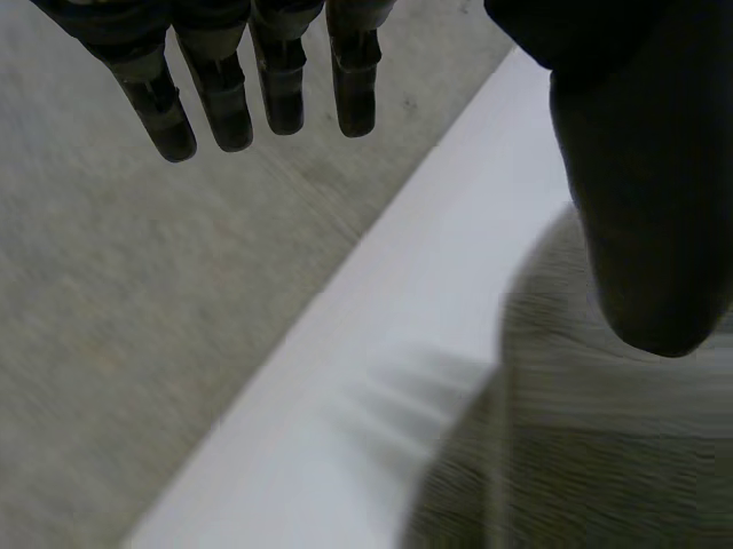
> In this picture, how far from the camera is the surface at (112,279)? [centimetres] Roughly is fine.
50 centimetres
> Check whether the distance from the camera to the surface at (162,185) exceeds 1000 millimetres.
Nope
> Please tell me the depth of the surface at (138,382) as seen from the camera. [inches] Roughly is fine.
20 inches
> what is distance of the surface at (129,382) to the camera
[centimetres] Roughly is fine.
51 centimetres
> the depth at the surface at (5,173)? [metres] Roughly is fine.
0.45 metres
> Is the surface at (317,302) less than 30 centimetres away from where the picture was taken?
Nope
